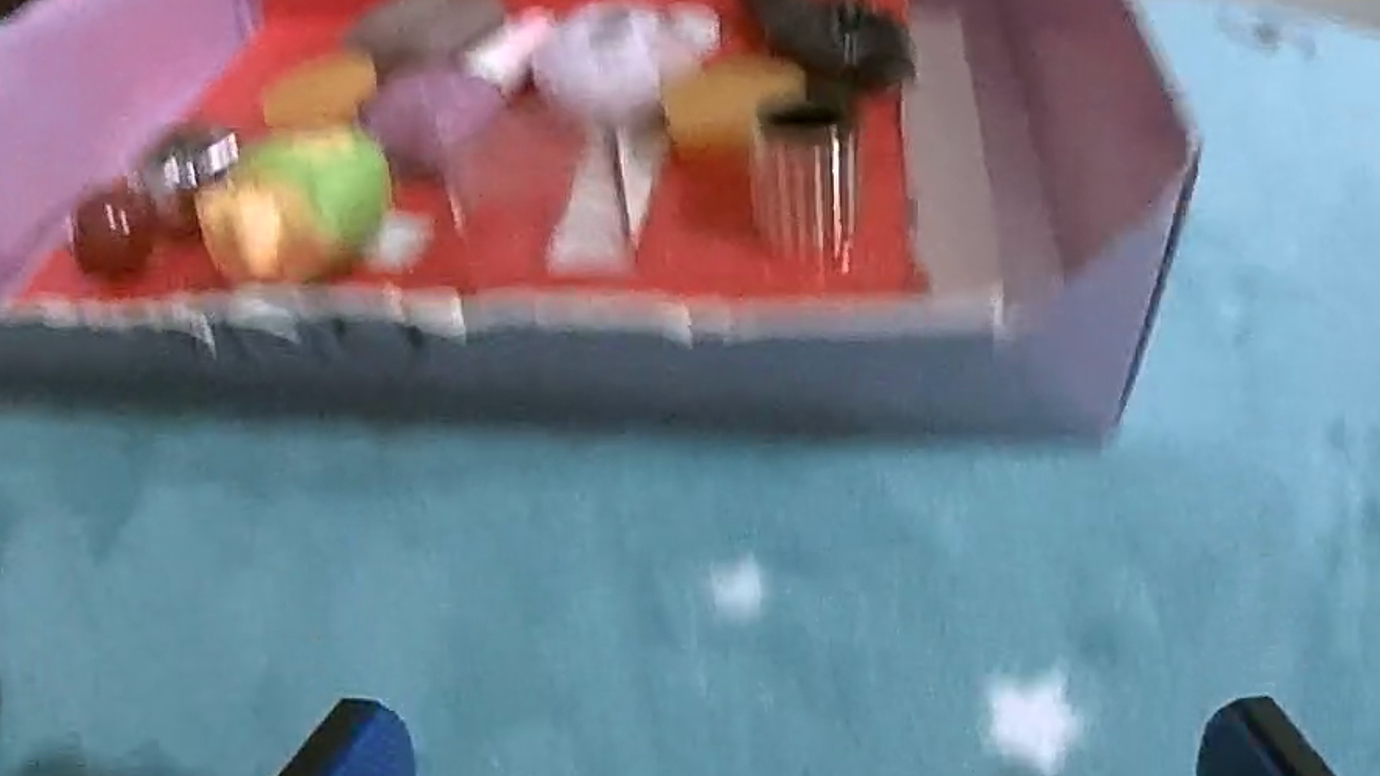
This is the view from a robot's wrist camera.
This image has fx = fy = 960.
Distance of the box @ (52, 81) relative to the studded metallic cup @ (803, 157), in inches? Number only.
9.9

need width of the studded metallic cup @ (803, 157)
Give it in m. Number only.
0.023

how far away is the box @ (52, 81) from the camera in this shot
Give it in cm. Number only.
22.1

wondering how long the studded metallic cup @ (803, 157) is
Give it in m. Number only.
0.036

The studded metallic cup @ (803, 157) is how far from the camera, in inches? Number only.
7.6

